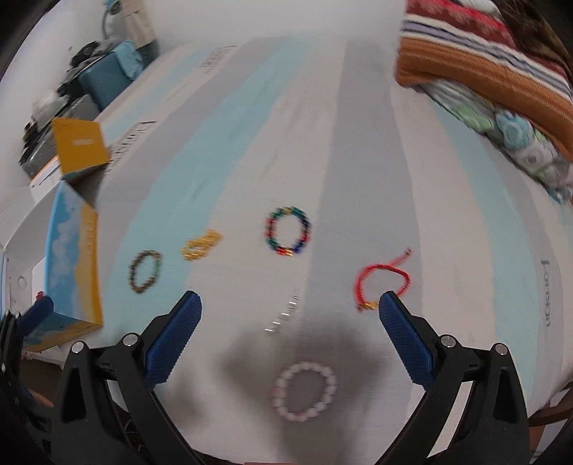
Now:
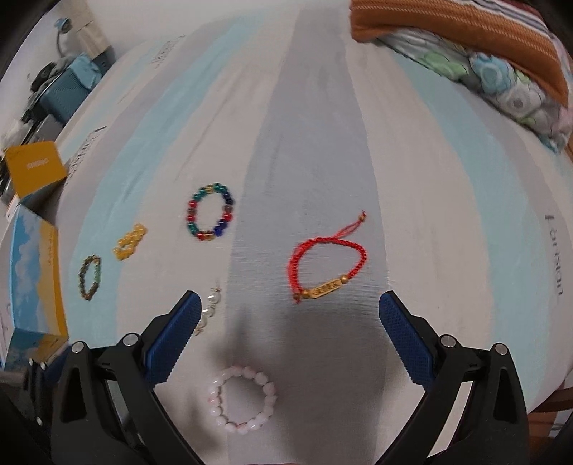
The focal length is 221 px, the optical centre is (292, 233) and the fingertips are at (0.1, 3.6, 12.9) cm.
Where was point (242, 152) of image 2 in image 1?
[314, 182]
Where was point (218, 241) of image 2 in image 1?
[297, 257]
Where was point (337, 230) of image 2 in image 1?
[391, 259]
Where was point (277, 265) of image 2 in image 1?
[345, 282]
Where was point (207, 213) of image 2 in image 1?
[286, 232]
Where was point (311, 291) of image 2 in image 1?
[371, 303]
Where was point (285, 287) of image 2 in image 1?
[351, 300]
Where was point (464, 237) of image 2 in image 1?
[478, 275]
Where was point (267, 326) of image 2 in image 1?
[335, 329]
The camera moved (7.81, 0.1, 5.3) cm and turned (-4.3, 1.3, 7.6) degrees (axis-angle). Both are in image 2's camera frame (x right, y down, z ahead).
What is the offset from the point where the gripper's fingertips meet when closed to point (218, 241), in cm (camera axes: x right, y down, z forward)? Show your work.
In image 1: (297, 257)
Lens distortion: small
With the camera's turn undone = (297, 257) rotated by (4.3, -1.3, -7.6) degrees = (294, 240)
Shift in x = 294 - 218 = 76 px
Pixels from centre = 294 - 292 = 2 px
Depth = (focal length × move right - pixels from centre × move ahead) / shift = (221 × 7.81 - 2 × 5.3) / 76 = (1726.01 - 10.6) / 76 = 1715.41 / 76 = 22.6 cm
Right of the camera ≈ -7.9 cm
Down from the camera ≈ 0.8 cm
From the fingertips = (right, down, depth) - fingertips = (-7.9, 0.8, 22.6) - (0.1, 3.6, 12.9) = (-8.0, -2.8, 9.7) cm
If I closed now, would that point be between the fingertips? no
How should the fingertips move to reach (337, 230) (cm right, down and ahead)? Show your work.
In image 1: (391, 259)
Lens distortion: too large to triangulate
Estimated depth ≈ 21.5 cm
Right of the camera = (x - centre x) × depth / focal length = (337 - 292) × 21.5 / 221 = 4.4 cm
Down from the camera = (y - centre y) × depth / focal length = (230 - 233) × 21.5 / 221 = -0.3 cm
From the fingertips = (right, down, depth) - fingertips = (4.4, -0.3, 21.5) - (0.1, 3.6, 12.9) = (4.3, -3.9, 8.6) cm
If I closed now, would that point be between the fingertips? no
